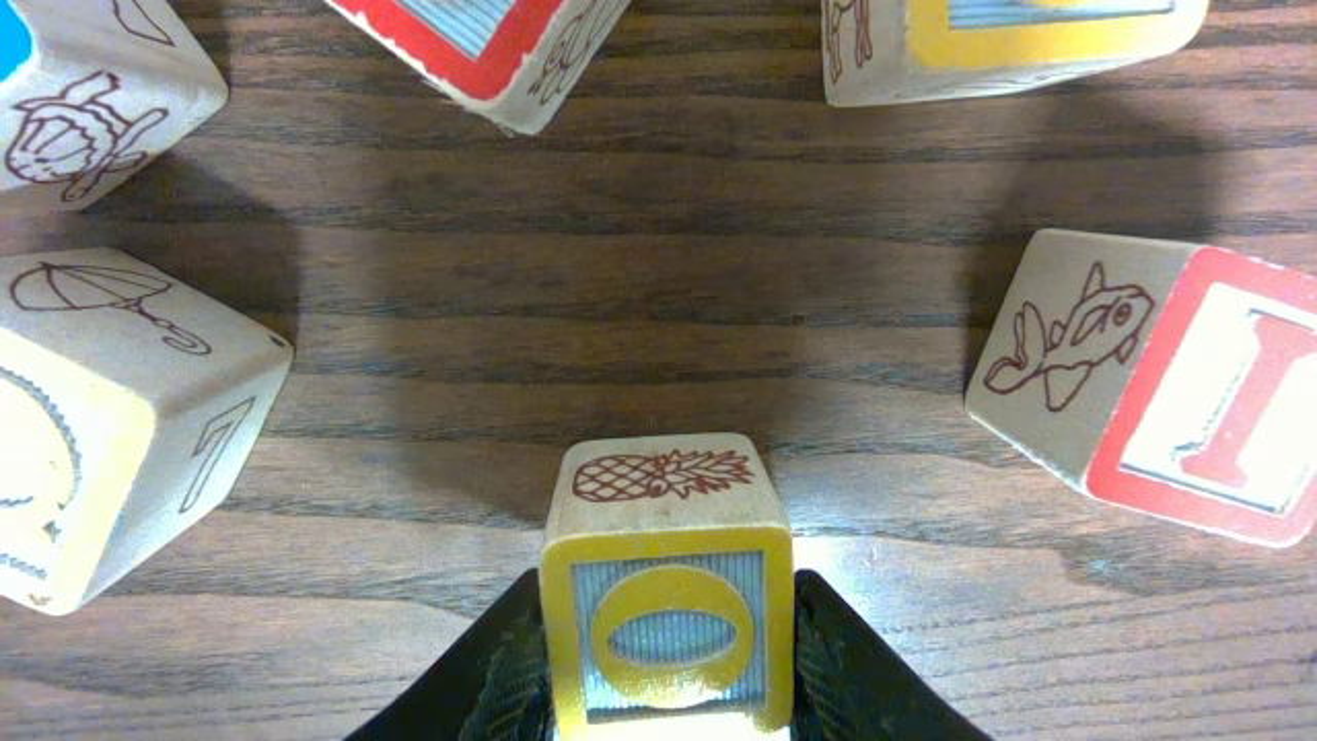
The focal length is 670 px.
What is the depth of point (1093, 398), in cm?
7.8
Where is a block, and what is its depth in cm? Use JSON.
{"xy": [145, 371], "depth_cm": 7.3}
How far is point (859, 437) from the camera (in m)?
0.106
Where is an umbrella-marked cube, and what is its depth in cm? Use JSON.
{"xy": [912, 50], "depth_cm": 6.4}
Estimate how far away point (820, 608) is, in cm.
8.1
